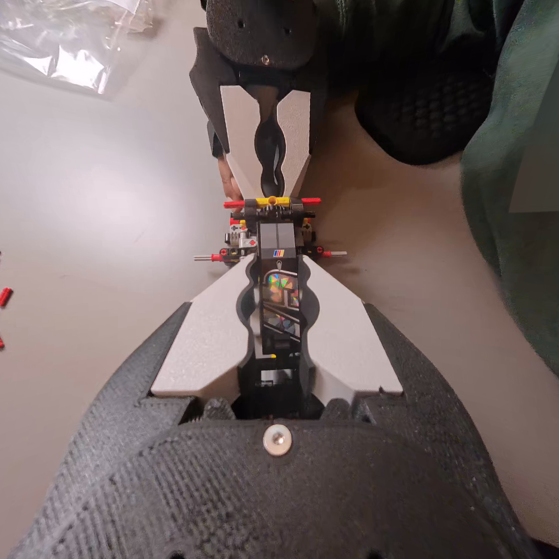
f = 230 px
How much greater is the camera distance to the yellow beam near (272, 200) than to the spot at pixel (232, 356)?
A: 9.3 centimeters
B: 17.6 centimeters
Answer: A
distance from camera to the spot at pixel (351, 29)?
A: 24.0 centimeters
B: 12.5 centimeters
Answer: A
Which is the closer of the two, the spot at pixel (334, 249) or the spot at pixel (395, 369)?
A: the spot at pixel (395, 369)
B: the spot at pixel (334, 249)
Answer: A
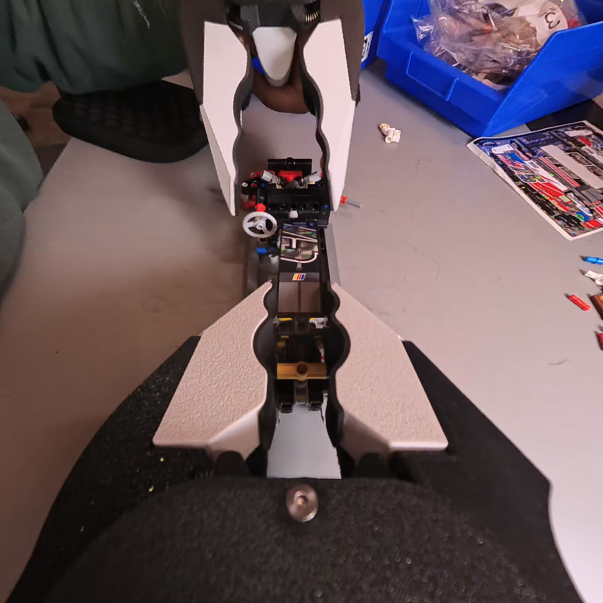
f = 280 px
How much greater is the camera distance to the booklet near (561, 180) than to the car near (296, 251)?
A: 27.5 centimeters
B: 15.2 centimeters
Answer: B
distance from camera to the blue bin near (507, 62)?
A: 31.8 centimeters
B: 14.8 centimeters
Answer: A
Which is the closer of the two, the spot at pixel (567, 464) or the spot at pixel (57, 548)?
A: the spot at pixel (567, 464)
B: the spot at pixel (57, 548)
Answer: B
